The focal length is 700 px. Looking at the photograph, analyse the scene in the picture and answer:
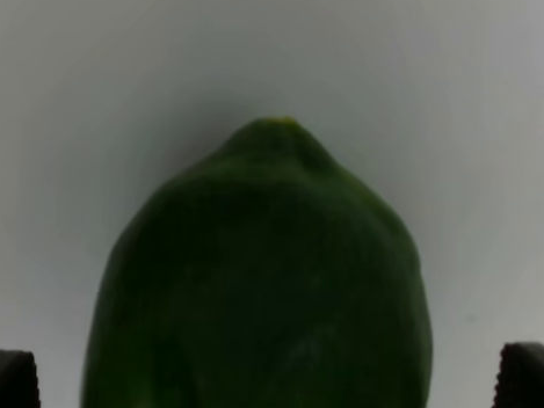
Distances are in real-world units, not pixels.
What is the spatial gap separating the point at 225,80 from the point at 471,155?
5.3cm

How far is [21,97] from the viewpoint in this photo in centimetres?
15.7

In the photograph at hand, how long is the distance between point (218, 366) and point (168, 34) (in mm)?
78

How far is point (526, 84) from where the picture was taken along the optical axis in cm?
14.1

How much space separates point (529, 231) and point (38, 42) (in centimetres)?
11.2

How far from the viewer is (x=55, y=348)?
6.61 inches

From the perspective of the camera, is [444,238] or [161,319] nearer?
[161,319]

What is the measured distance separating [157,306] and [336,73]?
66 millimetres

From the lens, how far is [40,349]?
0.17 meters

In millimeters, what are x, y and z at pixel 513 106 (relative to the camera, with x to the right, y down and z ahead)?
(47, -19, 142)

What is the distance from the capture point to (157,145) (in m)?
0.15

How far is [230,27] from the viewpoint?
14.8 centimetres

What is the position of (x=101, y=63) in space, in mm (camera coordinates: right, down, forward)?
(-37, -31, 153)

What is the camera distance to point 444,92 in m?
0.14

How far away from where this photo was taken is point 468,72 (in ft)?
0.47

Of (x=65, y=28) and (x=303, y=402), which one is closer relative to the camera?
(x=303, y=402)
